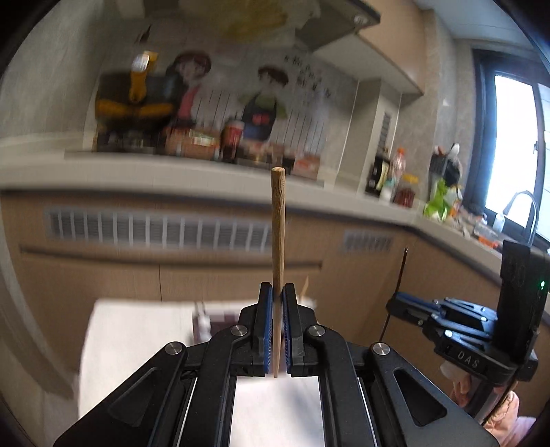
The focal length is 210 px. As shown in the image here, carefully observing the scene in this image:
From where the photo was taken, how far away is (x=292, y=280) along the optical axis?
589 mm

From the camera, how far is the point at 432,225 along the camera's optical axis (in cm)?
63.0

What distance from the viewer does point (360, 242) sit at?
0.648 m

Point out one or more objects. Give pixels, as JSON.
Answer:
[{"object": "light wooden chopstick", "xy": [277, 234]}, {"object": "sink tap", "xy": [536, 213]}]

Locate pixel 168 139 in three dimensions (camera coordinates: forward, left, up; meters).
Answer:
(0.777, 0.470, 0.406)

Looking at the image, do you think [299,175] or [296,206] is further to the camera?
[299,175]

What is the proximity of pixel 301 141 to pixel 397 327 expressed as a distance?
3.341 ft

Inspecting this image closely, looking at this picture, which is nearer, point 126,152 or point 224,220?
point 224,220

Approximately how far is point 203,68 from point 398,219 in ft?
3.334

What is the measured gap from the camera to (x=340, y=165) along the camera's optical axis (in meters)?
1.169

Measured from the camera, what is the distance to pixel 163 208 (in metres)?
0.375

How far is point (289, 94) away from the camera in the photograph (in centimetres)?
89.6

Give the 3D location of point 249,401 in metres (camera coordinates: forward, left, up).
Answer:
(0.281, 0.046, -0.295)

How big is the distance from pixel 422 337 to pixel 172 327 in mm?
880

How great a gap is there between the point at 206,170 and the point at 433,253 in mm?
804

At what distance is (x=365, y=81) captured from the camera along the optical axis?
934 mm

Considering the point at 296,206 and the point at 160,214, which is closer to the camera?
the point at 160,214

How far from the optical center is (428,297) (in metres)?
0.639
